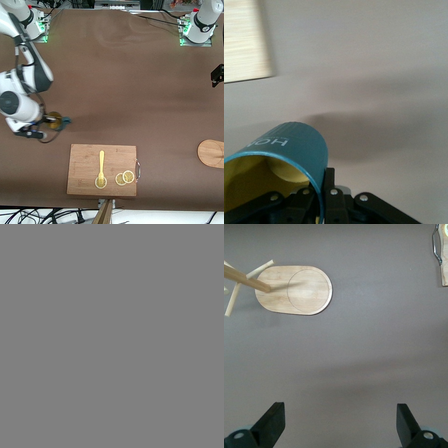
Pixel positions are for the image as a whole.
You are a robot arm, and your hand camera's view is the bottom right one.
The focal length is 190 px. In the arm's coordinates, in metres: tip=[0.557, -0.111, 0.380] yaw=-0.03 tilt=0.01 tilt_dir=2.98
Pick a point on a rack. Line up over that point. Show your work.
Rack: pixel (300, 289)
Spot straight below the gripper: (351, 344)
Gap right in the picture ≈ -0.141 m
Gap up in the picture ≈ 0.160 m
Picture right, in the arm's axes = (cos(yaw), sin(yaw)) = (cos(-0.03), sin(-0.03)) = (1.000, -0.030)
Picture up, in the arm's axes = (-sin(yaw), cos(yaw)) = (0.030, 1.000)
Move = gap right · picture right + gap up · picture up = -0.141 · (1.000, -0.030) + 0.160 · (0.030, 1.000) = (-0.136, 0.164) m
New position = tip + move = (0.557, -0.111) + (-0.136, 0.164) = (0.421, 0.053) m
Distance to move = √((-0.136)² + 0.164²) = 0.213 m
Lined up to begin with (within 0.02 m)? 0.213 ≥ 0.02, so no
